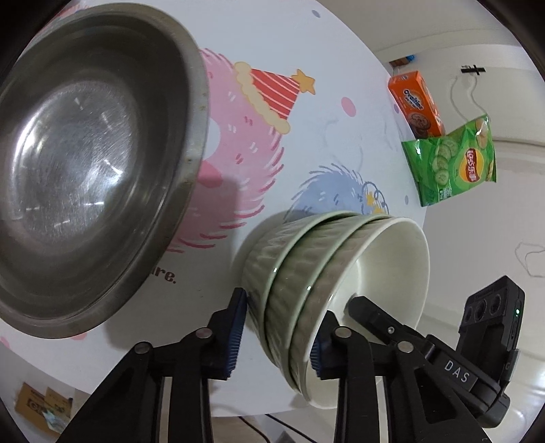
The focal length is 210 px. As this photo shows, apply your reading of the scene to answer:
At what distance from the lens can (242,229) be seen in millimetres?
153

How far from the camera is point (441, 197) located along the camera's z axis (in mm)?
266

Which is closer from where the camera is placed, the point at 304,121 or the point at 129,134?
the point at 129,134

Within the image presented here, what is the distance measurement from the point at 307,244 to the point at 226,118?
10.9 centimetres

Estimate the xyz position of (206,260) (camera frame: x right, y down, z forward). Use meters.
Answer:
(-0.047, 0.015, 0.142)

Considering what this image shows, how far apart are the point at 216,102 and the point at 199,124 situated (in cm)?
7.3

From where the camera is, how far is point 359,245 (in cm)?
7.7

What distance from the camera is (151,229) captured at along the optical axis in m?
0.07

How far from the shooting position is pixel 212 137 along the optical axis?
0.13 metres

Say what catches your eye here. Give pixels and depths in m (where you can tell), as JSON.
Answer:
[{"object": "large steel bowl", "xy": [85, 164]}, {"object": "green crisp packet", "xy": [450, 164]}, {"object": "round table", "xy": [341, 68], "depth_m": 0.179}, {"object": "orange biscuit box", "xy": [417, 102], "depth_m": 0.218}]

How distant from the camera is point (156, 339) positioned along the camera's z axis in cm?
12.8

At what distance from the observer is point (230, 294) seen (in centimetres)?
15.5

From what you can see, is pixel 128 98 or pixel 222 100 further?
pixel 222 100

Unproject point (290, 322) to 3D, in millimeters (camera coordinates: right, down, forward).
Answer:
(7, 33, 79)

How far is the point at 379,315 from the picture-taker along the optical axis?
0.13 metres

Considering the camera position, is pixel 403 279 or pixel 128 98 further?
pixel 403 279

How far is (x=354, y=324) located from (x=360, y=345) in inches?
3.79

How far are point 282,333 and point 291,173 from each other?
0.413ft
